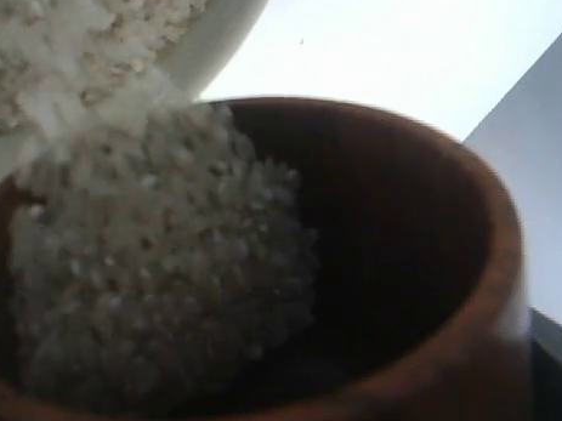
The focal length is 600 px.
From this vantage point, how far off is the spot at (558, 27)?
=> 15.5 inches
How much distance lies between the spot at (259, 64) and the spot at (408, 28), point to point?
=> 3.6 inches
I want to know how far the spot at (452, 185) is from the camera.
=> 3.6 inches
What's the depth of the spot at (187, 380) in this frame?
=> 3.1 inches
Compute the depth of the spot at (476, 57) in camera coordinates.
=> 13.8 inches
